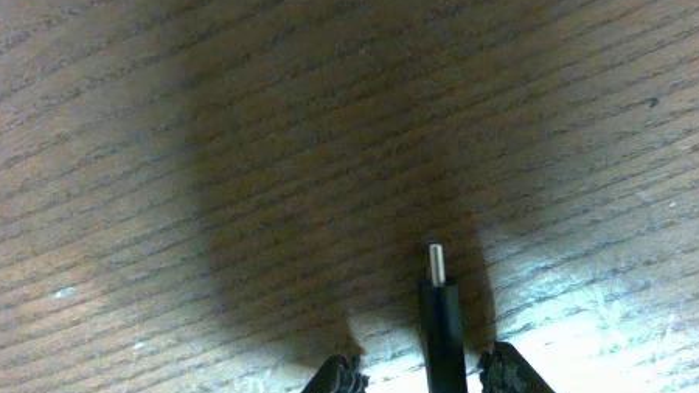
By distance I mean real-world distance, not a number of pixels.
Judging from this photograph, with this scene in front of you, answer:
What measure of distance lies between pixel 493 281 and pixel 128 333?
0.242 feet

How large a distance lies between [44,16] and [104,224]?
3.7cm

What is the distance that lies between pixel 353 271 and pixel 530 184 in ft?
0.12

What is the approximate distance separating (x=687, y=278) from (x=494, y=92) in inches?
2.05

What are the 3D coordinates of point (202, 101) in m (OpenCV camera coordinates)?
(-0.025, -0.017, 0.092)

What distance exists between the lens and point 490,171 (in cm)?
8.9

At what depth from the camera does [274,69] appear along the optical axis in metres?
0.09

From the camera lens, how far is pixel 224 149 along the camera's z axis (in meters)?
0.09

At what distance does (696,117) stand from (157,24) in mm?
94

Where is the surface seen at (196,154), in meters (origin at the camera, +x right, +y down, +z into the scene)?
(-0.027, -0.007, 0.094)

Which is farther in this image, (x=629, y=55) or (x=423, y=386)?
(x=423, y=386)

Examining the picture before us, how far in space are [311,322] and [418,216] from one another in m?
0.03

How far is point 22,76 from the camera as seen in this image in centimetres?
9.4

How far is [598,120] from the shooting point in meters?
0.08

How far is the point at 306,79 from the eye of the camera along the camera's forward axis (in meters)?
0.09

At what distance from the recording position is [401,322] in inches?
3.88

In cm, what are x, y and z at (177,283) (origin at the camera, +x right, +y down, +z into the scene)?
(-3.3, 1.7, 10.2)

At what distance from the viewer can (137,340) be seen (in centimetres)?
10.6

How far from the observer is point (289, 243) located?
9.7 centimetres
